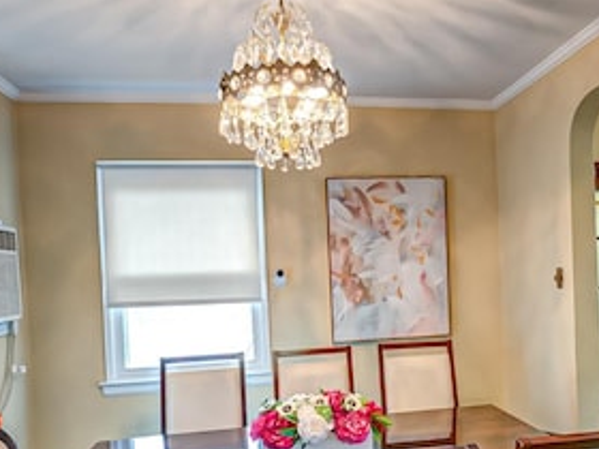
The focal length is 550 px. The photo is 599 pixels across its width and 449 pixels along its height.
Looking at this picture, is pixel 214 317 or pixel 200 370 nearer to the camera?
pixel 200 370

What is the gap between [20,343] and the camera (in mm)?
3235

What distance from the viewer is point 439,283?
3666mm

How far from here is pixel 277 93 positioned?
183cm

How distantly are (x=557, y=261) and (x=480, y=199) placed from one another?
0.85 m

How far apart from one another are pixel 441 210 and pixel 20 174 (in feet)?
8.74

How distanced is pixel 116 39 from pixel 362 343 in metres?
2.30

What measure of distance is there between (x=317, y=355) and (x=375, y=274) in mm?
900

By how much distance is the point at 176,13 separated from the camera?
2.42m

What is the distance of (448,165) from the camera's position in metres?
3.76

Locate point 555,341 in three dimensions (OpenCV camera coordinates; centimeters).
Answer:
(150, 68, 309)

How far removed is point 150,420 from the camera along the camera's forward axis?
3431 mm

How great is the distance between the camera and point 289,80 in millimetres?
1825

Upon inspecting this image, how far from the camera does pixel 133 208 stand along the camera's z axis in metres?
3.48

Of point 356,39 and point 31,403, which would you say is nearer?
point 356,39

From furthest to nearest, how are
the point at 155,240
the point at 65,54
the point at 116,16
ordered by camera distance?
1. the point at 155,240
2. the point at 65,54
3. the point at 116,16

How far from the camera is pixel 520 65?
3105 millimetres

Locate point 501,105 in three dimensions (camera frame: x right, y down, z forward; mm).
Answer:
(1396, -802, 3723)

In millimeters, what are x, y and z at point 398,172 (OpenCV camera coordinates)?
(690, -346, 3714)

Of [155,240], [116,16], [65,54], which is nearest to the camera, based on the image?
[116,16]

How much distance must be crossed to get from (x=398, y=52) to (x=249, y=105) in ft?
4.24

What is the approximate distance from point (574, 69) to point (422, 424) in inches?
77.5

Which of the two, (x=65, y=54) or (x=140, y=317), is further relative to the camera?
(x=140, y=317)
